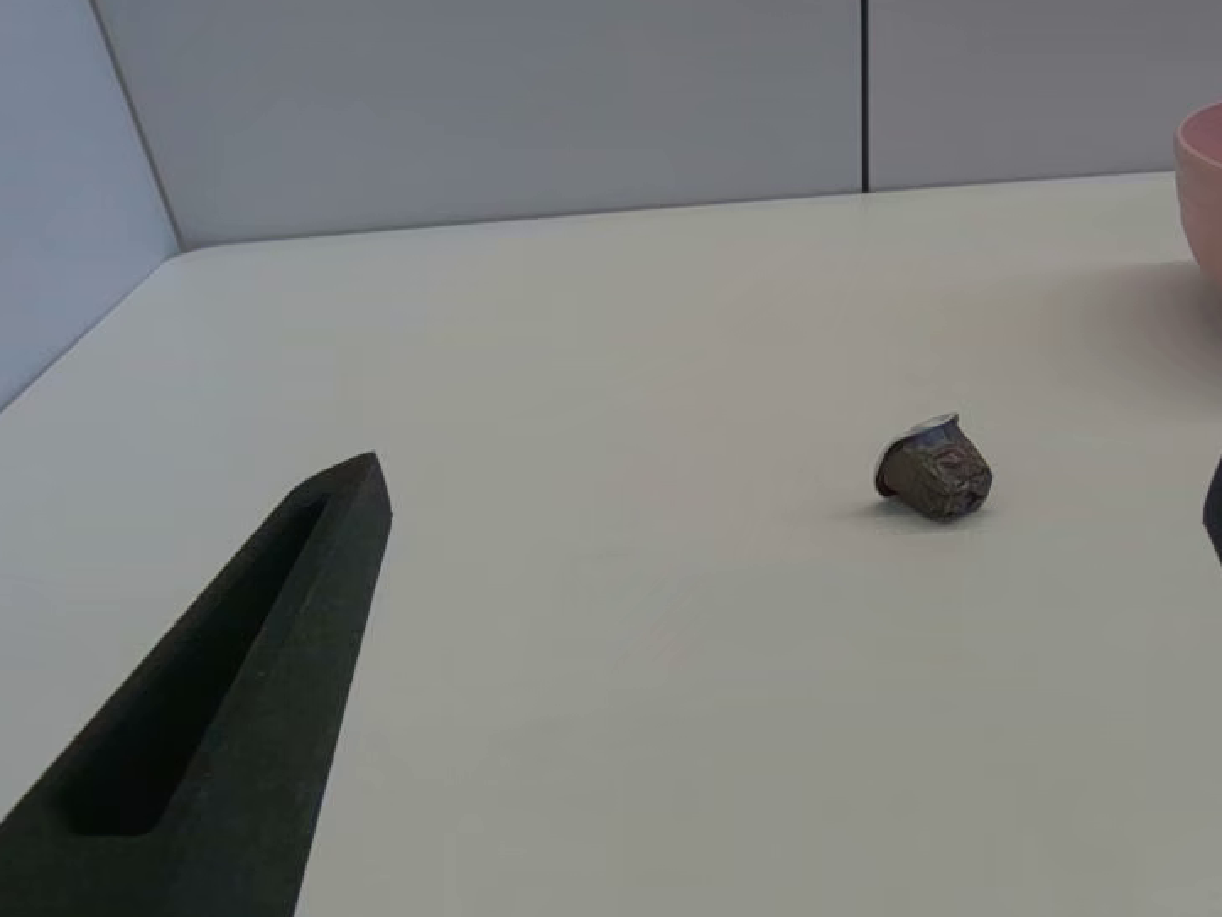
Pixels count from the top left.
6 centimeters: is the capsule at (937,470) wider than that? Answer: no
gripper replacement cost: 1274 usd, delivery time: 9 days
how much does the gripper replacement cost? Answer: the gripper replacement costs 1274 usd.
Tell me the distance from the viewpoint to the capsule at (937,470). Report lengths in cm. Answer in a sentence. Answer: In camera coordinates, the capsule at (937,470) has a depth of 35 centimeters.
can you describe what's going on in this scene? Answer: a crumpled used coffee pod lies on its side on a plain white surface, with part of a pink container showing at the right edge. pale grey panels stand behind the surface and along the left. dark gripper fingers poke in from the left and right, and they aren't holding anything.
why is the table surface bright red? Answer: it isn't red, the surface is a plain off-white.
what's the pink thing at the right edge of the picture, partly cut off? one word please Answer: bowl
